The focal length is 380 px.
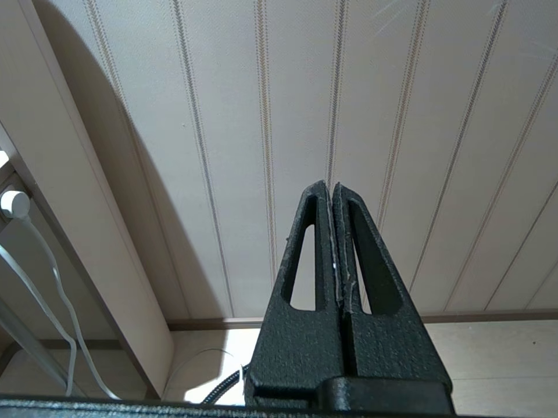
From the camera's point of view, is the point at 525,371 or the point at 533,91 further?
the point at 525,371

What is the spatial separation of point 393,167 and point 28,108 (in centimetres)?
57.5

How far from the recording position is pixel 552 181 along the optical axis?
2.196 feet

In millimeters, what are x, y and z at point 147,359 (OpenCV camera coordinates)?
(-308, 353, 902)

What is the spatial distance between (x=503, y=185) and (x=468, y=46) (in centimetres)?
28.5

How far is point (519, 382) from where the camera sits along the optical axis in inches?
33.08

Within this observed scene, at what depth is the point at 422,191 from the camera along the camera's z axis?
726mm

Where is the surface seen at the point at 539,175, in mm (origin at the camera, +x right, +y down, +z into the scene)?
(474, -62, 664)

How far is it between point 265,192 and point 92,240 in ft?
1.067

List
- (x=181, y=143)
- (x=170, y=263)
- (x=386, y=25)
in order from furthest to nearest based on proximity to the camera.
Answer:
(x=170, y=263), (x=181, y=143), (x=386, y=25)

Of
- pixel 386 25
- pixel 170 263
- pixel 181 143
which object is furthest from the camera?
pixel 170 263

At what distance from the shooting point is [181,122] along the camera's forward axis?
0.683 meters

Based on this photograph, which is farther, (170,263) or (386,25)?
(170,263)

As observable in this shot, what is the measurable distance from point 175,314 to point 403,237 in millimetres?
706

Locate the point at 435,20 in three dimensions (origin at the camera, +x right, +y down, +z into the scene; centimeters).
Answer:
(22.0, -26.7, 52.1)

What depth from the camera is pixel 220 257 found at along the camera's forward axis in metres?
0.931

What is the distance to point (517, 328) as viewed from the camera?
0.928 meters

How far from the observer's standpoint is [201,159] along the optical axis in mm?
734

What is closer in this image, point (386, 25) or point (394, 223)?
point (386, 25)

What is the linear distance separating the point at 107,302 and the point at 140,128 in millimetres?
326

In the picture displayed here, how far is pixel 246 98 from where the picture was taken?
0.638 metres

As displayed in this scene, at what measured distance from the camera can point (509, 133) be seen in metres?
0.620

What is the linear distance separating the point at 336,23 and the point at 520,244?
0.602 m
